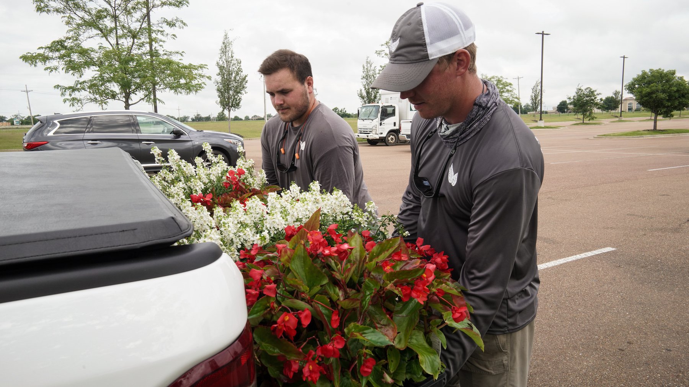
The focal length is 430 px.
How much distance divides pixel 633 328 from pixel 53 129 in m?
11.3

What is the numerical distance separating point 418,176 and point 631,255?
4.66 meters

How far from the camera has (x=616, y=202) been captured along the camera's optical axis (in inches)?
312

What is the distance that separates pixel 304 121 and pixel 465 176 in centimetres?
167

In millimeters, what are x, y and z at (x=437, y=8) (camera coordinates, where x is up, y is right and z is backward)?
(669, 337, -1561)

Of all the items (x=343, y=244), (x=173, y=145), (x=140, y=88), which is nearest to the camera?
(x=343, y=244)

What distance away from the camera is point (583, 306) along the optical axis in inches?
155

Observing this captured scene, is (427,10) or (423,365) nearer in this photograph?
(423,365)

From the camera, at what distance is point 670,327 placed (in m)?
3.54

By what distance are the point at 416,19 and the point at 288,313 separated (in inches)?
43.6

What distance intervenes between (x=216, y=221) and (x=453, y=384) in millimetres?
1262

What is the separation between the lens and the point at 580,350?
128 inches

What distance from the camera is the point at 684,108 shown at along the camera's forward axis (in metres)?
29.6

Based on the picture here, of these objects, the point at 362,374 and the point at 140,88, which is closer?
the point at 362,374

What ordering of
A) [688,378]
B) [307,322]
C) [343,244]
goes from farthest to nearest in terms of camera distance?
[688,378], [343,244], [307,322]

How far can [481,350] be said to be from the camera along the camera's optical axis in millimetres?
1553

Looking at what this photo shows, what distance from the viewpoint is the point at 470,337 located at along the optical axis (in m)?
1.38

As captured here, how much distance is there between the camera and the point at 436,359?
47.8 inches

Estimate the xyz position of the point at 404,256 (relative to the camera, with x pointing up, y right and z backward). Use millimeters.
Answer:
(-206, 196, -1414)

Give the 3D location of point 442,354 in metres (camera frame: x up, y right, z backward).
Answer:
(-0.52, 0.31, -1.38)

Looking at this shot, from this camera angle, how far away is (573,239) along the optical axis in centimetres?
588

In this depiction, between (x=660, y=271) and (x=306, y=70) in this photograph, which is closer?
(x=306, y=70)

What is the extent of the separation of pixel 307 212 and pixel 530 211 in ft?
2.91
